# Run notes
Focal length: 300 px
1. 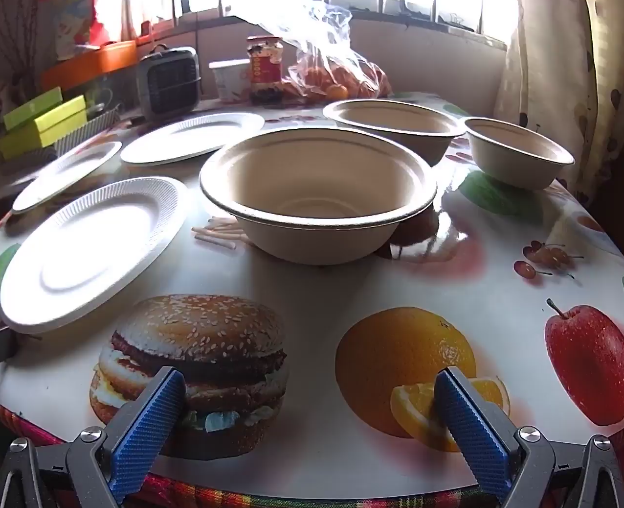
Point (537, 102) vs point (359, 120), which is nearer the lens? Point (359, 120), I think.
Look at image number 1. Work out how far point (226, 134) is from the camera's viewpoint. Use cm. Maybe 34 cm.
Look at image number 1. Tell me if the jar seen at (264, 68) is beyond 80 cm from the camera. no
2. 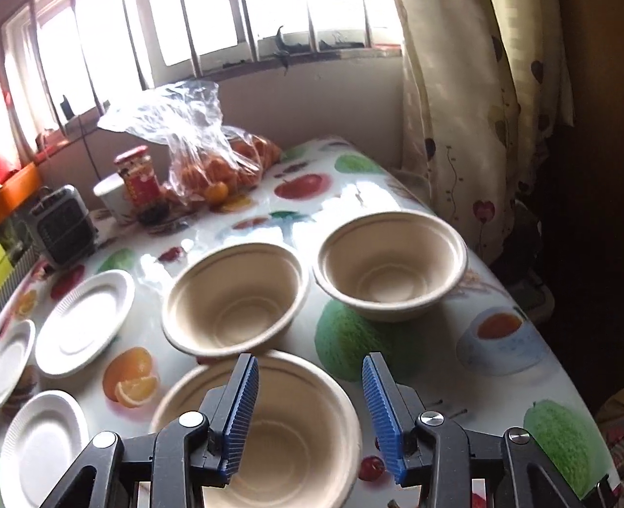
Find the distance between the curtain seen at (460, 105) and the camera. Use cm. Estimated at 43 cm.
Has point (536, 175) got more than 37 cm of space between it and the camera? yes
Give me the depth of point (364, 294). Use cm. I'd estimate 28 cm.
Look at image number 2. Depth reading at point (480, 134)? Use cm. Roughly 43 cm.
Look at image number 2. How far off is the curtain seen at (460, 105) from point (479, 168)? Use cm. About 12 cm apart.
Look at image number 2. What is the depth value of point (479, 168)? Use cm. The camera is 46 cm from point (479, 168).
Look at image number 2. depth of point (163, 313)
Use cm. 23 cm or so.
